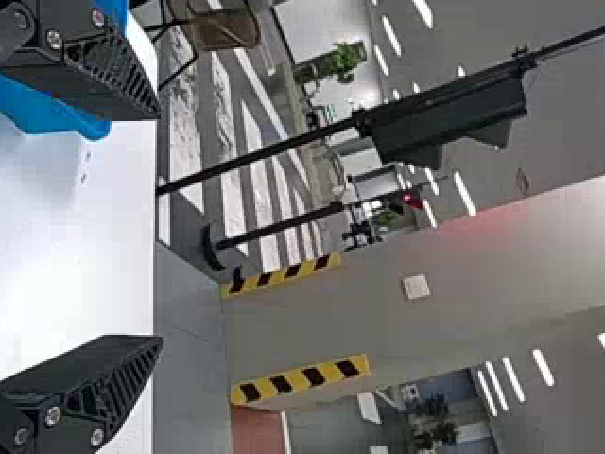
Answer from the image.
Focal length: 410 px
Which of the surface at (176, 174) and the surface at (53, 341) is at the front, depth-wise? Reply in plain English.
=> Between the surface at (176, 174) and the surface at (53, 341), the one that comes first in depth is the surface at (53, 341).
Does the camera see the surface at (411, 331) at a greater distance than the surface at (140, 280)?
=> yes
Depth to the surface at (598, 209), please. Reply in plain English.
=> The distance between the camera and the surface at (598, 209) comes out to 2.15m.
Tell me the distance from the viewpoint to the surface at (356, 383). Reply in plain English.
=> The picture puts the surface at (356, 383) at a depth of 2.37m.
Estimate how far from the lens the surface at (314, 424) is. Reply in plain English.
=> Along the camera's viewing axis, the surface at (314, 424) is 3.70m out.
